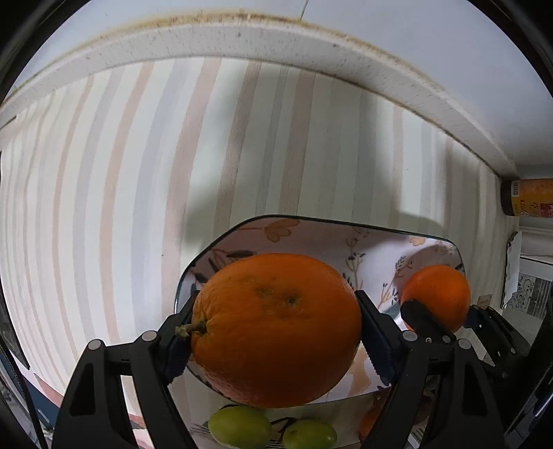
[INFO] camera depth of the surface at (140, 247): 5 inches
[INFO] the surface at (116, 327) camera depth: 5 inches
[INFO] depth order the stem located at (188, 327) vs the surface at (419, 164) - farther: the surface at (419, 164)
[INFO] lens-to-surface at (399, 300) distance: 7 inches
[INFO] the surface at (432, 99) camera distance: 5 inches
